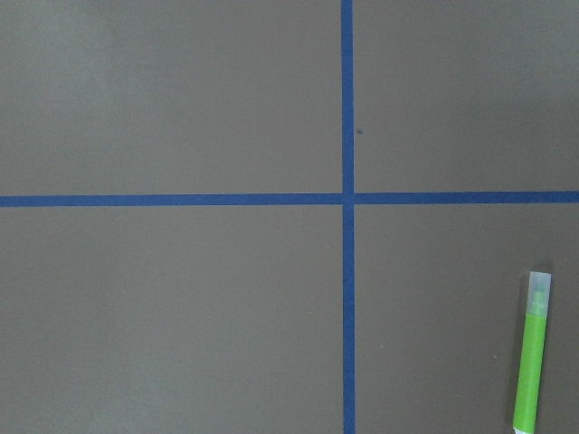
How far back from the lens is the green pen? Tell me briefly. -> Somewhere near 35 centimeters.
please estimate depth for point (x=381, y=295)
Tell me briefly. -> About 36 centimeters from the camera.
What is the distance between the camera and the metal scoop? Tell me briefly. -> No metal scoop in view, so I can't say.
